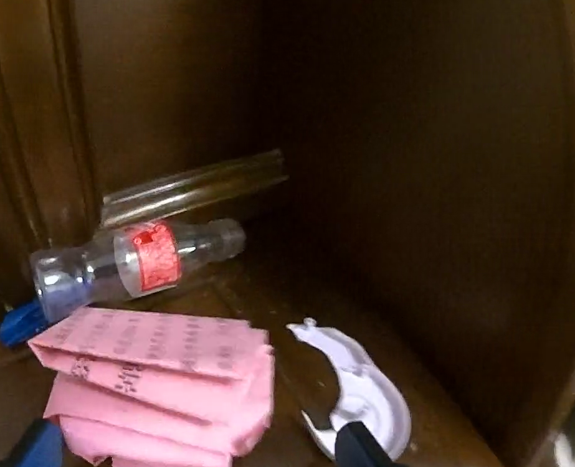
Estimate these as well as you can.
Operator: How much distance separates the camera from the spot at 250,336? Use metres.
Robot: roughly 0.125 m
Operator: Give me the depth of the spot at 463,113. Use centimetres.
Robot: roughly 12.7 cm
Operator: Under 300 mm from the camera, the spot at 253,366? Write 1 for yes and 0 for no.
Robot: 1
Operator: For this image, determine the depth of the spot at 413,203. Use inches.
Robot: roughly 6.2 in
